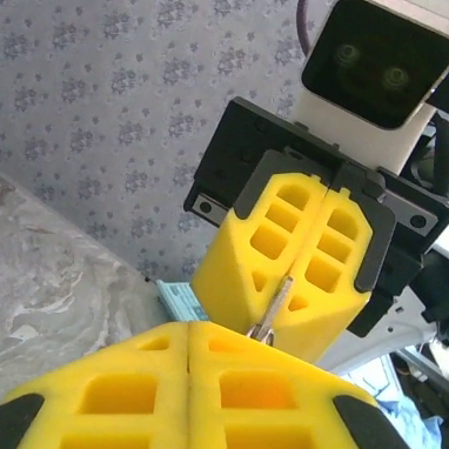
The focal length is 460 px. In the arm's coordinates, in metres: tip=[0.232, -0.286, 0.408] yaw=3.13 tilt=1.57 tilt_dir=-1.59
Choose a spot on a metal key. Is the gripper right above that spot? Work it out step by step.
Metal key: at (267, 320)
Spot straight below the gripper: below the picture
Gap right in the picture ≈ 0.030 m
Gap up in the picture ≈ 0.029 m
Picture right, in the arm's axes = (cos(yaw), sin(yaw)) = (cos(3.13), sin(3.13)) = (-1.000, 0.012)
Picture up, in the arm's axes = (-sin(yaw), cos(yaw)) = (-0.012, -1.000)
Move = gap right * picture right + gap up * picture up = 0.030 * (-1.000, 0.012) + 0.029 * (-0.012, -1.000) = (-0.030, -0.029) m
Target = tip + move = (0.232, -0.286) + (-0.030, -0.029) = (0.202, -0.315) m
Length of the move = sqrt((-0.030)^2 + (-0.029)^2) = 0.042 m
Lined up (within 0.02 m)? 0.042 >= 0.02, so no
